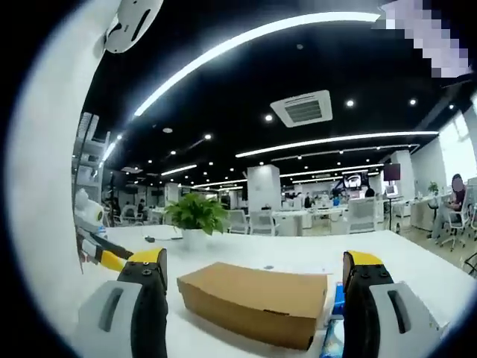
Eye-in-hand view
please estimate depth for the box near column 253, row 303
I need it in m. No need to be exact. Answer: It's about 0.20 meters away.
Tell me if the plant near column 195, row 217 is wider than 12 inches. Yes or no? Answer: No.
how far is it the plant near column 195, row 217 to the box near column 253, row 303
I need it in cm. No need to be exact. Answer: Around 64 centimeters.
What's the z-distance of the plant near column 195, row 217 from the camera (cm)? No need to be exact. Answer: 77 centimeters from the camera.
